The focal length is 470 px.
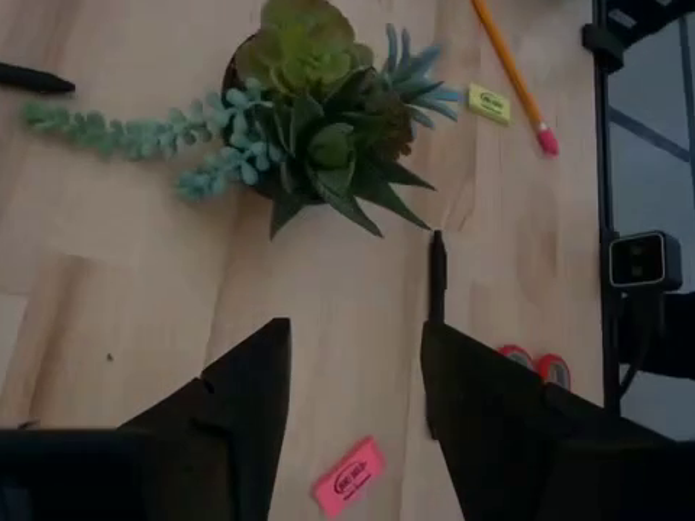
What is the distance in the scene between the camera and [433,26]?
0.399 meters

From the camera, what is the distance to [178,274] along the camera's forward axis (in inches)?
10.31

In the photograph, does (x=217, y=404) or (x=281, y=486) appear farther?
(x=281, y=486)

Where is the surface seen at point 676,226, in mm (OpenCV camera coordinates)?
(1415, -146, 2086)

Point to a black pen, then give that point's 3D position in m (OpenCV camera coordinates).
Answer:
[436, 275], at (0.064, 0.011, 0.344)

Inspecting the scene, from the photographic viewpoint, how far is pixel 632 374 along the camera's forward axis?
419 mm

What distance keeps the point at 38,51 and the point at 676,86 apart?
9.301 ft

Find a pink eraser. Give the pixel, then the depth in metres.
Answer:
[348,473], 0.281 metres

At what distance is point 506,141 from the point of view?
412mm

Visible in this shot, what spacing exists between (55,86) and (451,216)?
0.273m

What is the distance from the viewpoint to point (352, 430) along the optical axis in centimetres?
29.3

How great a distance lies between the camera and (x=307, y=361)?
28.8 centimetres

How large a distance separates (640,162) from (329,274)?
218.6cm

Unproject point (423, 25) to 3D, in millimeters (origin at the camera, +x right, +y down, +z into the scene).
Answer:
(62, -195, 393)

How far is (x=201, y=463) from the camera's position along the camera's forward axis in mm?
48

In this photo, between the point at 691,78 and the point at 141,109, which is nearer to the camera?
the point at 141,109

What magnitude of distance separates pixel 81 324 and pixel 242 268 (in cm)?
9.2

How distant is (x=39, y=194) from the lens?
236 millimetres

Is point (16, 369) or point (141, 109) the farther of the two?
point (141, 109)
